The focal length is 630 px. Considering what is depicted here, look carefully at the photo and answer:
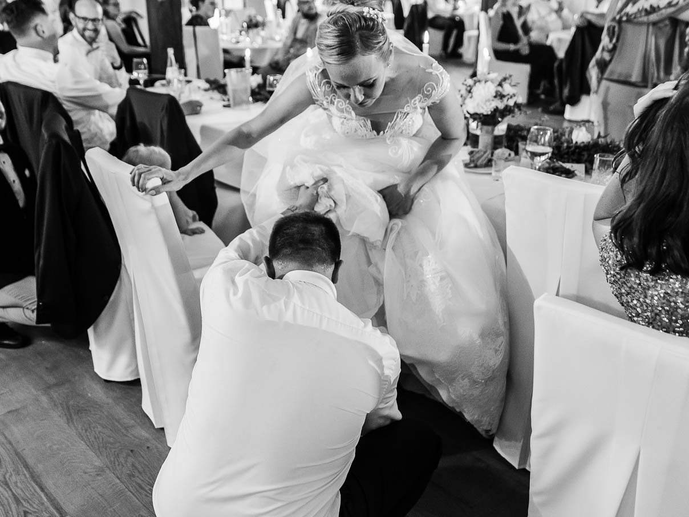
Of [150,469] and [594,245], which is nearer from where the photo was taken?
[594,245]

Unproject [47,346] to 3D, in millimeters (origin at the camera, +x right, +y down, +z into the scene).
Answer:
(-1226, 362, 2567)

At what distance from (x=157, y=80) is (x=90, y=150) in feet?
7.93

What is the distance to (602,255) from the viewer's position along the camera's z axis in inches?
49.9

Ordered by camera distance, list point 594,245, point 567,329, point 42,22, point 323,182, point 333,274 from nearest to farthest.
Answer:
point 567,329 → point 333,274 → point 594,245 → point 323,182 → point 42,22

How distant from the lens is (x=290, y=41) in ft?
16.9

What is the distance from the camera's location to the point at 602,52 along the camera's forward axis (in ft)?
11.8

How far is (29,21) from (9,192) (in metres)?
1.21

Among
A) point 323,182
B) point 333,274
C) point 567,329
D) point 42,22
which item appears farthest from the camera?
point 42,22

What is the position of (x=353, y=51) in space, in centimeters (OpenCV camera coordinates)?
(2, -50, 153)

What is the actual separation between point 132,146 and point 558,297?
2.09m

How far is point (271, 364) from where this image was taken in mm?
998

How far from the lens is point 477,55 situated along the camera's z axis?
6933mm

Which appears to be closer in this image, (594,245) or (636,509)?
(636,509)

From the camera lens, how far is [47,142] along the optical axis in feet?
6.60

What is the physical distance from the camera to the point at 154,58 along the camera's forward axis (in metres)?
4.14

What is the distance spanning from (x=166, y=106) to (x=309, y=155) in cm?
82

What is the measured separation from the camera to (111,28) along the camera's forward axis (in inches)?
184

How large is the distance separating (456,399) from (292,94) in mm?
1001

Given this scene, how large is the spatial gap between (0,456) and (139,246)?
841 millimetres

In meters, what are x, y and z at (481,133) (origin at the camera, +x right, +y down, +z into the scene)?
(0.51, -0.47, 2.36)

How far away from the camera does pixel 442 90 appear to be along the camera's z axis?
178 cm
